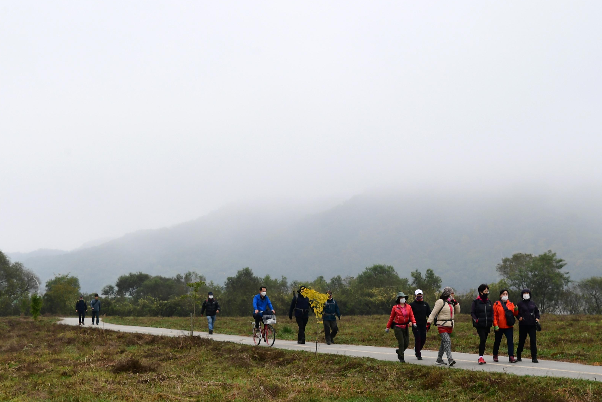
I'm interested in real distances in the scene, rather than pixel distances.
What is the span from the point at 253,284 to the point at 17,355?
55995 mm

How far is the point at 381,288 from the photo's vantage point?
6567 cm

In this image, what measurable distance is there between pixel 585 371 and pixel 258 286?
65.5 m

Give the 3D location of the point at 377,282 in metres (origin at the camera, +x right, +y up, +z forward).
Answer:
(11.36, -12.10, 73.47)

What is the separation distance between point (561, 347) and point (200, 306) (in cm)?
5547

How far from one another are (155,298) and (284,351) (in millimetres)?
56774

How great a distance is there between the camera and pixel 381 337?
77.4 feet

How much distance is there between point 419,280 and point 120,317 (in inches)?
1708

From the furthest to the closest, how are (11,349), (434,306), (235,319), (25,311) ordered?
1. (25,311)
2. (235,319)
3. (11,349)
4. (434,306)

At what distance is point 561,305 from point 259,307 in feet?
203

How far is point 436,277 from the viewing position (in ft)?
251

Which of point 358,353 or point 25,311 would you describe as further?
point 25,311

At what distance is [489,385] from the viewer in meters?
11.6

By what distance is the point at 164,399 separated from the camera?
1204 centimetres

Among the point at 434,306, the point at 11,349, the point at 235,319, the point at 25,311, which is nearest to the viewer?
the point at 434,306

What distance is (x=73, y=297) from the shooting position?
67.7 metres

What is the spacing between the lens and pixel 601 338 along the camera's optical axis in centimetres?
2004

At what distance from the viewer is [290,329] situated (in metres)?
27.2

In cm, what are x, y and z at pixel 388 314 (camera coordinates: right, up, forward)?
(909, -1184, 5168)

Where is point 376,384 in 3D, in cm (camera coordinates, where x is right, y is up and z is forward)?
(196, -476, 1293)

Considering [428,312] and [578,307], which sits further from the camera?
[578,307]

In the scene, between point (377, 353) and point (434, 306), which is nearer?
point (434, 306)

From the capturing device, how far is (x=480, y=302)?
48.0ft
